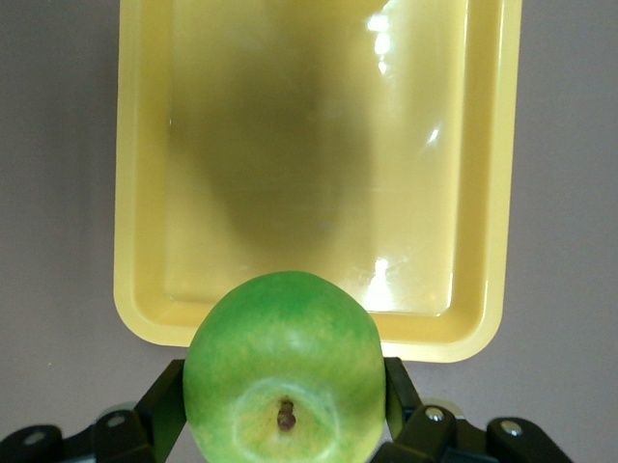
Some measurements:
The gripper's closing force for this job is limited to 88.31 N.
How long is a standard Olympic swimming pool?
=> A standard Olympic swimming pool is 50 metres long.
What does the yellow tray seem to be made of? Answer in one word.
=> Plastic
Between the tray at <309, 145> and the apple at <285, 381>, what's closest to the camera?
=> The apple is closer.
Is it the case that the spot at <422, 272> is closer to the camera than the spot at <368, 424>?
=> No
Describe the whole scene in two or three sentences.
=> A black gripper holds a green fruit that looks like an apple or mango at the bottom of the view. Beyond it, a shiny yellow tray with rounded corners lies empty on a plain grey surface.
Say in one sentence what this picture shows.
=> The picture shows a green fruit between black gripper fingers, next to an empty yellow tray on a grey surface.
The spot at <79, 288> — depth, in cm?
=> The spot at <79, 288> sits about 28.9 cm away.
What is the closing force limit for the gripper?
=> The closing force limit is 88.31 N.
